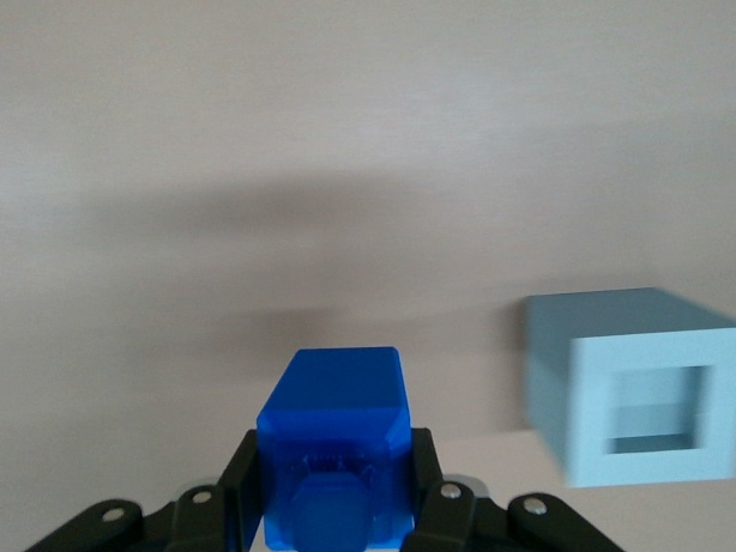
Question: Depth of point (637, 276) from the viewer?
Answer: 308 mm

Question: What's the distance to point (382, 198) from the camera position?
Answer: 296 mm

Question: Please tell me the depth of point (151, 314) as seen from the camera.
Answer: 312 mm

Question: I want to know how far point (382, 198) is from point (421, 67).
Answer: 81 mm

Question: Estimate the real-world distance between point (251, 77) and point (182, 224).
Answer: 102 mm

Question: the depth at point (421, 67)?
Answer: 278 mm

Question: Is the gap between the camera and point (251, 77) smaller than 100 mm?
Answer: No

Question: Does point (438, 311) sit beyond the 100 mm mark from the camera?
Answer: Yes

